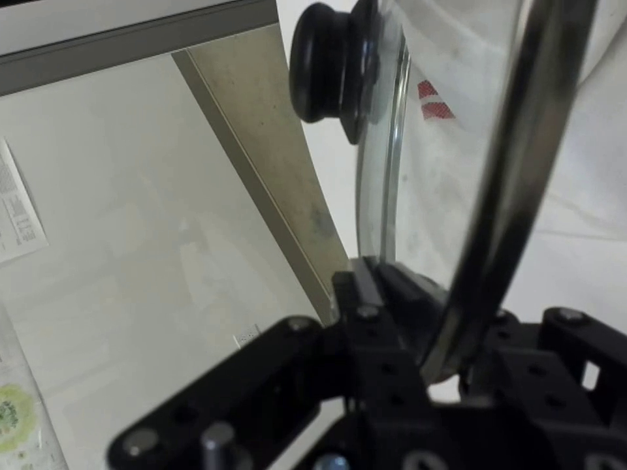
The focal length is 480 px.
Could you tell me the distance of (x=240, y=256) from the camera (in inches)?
95.96

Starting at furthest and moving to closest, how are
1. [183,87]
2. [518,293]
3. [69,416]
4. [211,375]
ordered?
1. [183,87]
2. [69,416]
3. [518,293]
4. [211,375]

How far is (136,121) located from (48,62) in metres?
2.04

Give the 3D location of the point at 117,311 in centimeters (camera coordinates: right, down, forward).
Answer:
(-90.1, 35.2, 216.1)

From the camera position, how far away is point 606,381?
10.8cm

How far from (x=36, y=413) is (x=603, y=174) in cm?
225.2

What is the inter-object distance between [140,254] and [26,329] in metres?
0.57

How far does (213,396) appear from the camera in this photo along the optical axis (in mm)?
94

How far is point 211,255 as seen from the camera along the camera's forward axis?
7.832ft

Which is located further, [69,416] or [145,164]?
[145,164]

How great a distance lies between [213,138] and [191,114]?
17.7 centimetres

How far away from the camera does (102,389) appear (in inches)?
80.67

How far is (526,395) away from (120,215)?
7.986 ft

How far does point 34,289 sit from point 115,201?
54.5 cm

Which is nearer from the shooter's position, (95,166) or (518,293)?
(518,293)

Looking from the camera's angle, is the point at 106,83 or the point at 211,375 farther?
the point at 106,83

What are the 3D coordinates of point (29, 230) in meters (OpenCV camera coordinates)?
(-1.320, -0.020, 2.170)

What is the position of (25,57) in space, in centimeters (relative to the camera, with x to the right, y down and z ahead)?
(-32.6, -20.1, 52.8)

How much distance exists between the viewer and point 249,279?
2419 millimetres

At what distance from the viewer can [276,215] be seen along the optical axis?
102.05 inches

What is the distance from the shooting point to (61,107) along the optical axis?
233.3cm

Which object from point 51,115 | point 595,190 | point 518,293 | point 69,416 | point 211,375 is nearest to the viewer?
point 211,375

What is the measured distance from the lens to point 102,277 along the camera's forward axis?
219.3cm
